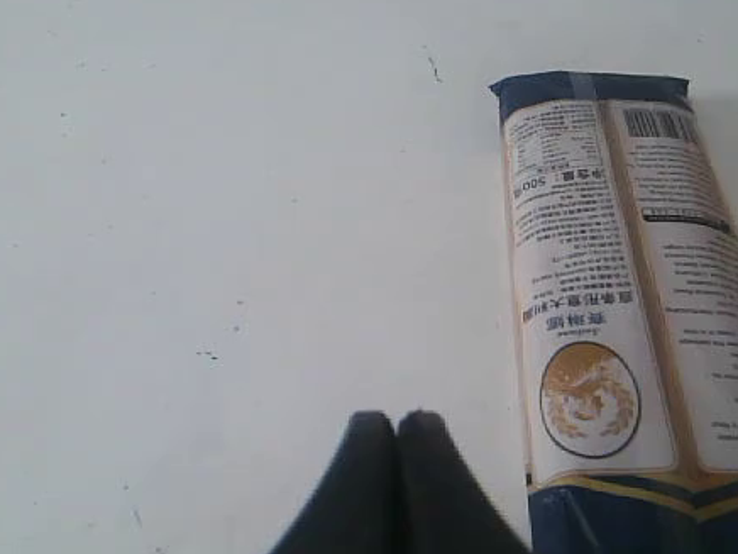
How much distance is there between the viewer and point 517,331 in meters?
0.30

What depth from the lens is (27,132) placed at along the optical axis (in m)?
0.48

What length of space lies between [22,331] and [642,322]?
0.25m

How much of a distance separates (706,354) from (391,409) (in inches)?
4.31

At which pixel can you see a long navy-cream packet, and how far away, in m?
(657, 371), 0.254 m

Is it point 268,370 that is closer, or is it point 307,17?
point 268,370

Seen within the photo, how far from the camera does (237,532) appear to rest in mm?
278

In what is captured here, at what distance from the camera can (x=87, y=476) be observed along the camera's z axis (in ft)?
0.99

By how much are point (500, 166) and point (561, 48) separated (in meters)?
0.12

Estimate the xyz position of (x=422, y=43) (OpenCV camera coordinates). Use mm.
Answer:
(32, -141, 497)

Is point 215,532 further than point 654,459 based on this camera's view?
Yes

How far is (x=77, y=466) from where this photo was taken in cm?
30.6

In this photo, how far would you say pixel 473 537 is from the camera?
0.274 feet

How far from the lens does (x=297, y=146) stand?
1.433 ft

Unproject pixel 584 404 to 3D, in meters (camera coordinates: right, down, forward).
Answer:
(0.066, 0.039, 0.254)

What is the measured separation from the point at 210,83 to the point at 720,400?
1.154 ft

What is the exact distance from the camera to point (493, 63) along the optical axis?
0.47 m

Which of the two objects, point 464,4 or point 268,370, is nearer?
point 268,370
